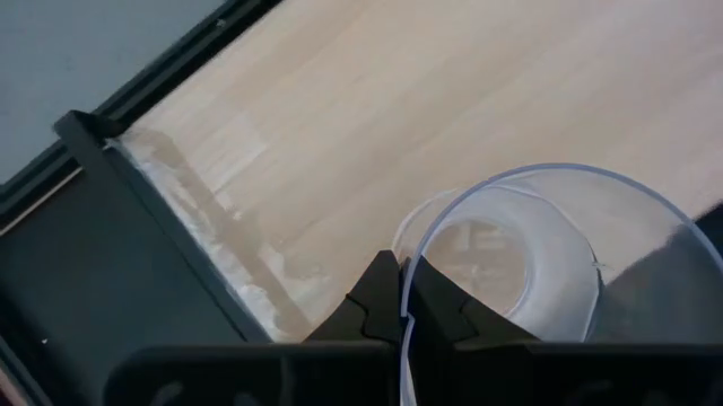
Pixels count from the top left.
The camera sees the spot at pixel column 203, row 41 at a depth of 29 cm.
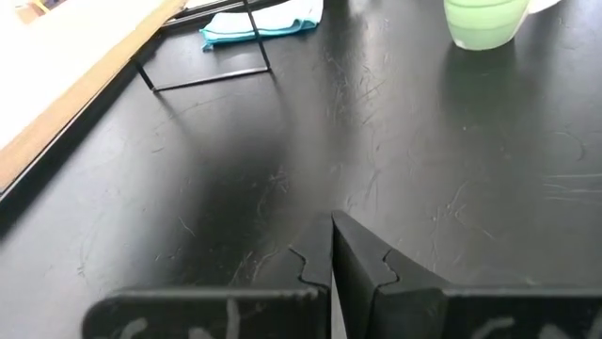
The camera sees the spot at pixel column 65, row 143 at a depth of 45 cm.
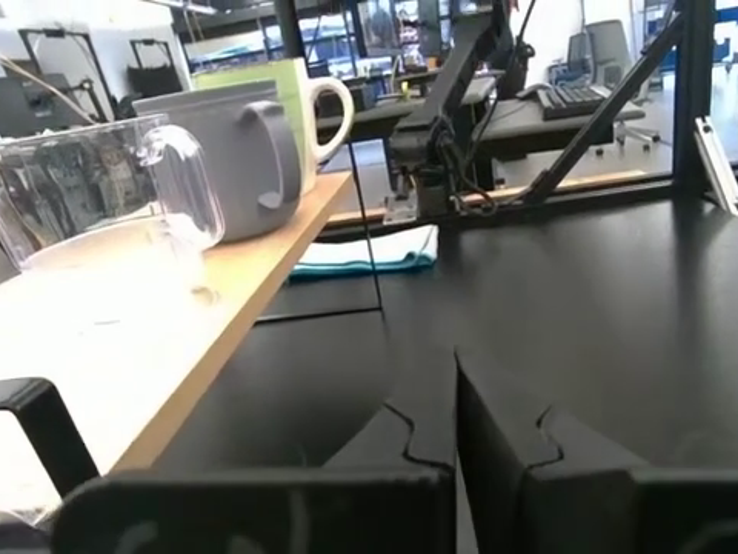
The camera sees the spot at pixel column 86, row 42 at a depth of 480 cm.
